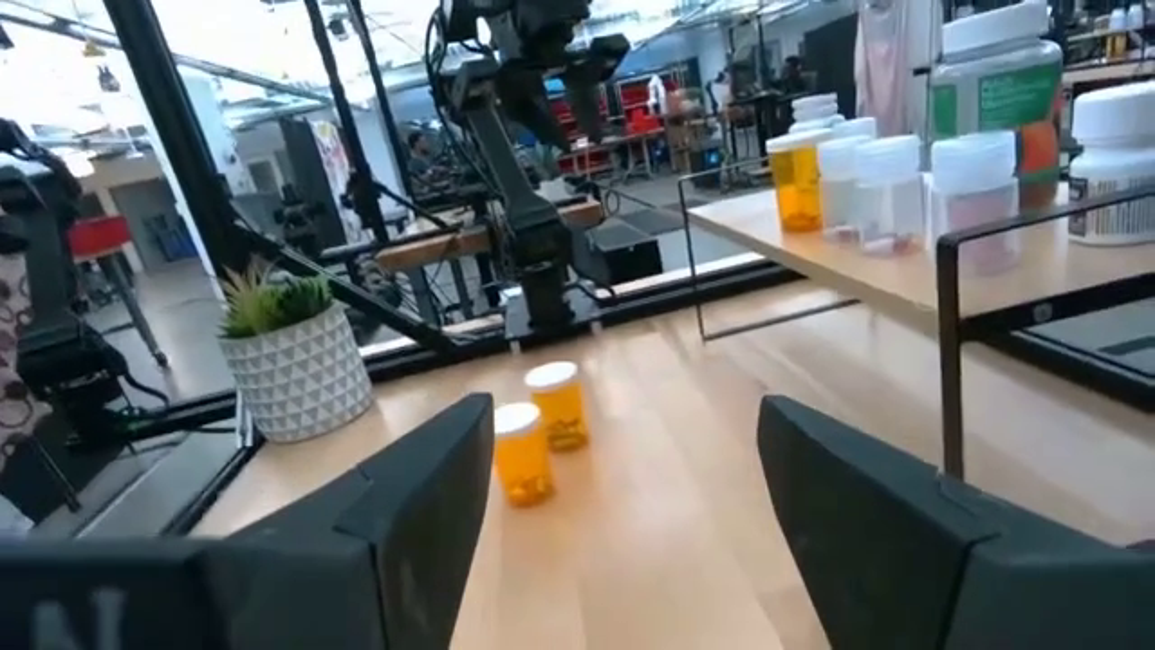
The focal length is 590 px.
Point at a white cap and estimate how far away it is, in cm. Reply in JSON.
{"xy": [1112, 109], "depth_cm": 26.7}
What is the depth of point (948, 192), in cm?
29.1
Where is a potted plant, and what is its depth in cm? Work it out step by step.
Position in the image: (286, 333)
Edges: (259, 268), (321, 432)
Size in the image = sqrt((321 - 259)**2 + (432 - 268)**2) = 175 px
Actual size ~ 18.9 cm
Distance = focal length * actual size / size in the image = 590 * 18.9 / 175 = 63.7 cm
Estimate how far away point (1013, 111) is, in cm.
33.5
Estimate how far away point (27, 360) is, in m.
0.662
